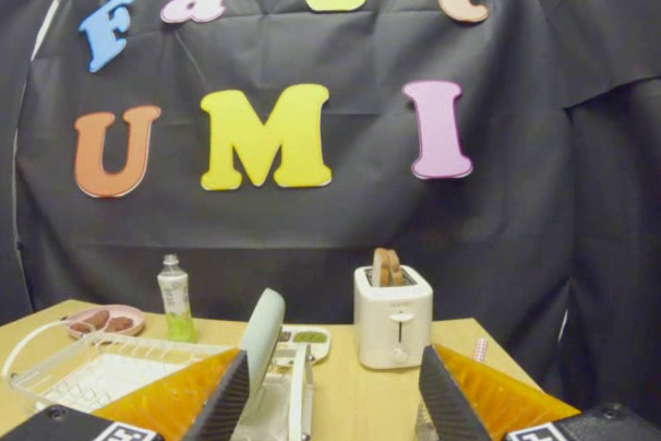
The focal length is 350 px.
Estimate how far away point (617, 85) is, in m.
0.585
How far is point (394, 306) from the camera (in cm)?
54.1
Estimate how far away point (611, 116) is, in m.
0.650
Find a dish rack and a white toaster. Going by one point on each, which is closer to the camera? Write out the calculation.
Dish rack: at (105, 364), depth ≈ 46.6 cm
White toaster: at (391, 307), depth ≈ 54.1 cm
Comparison: 46.6 < 54.1
Closer to the camera: dish rack
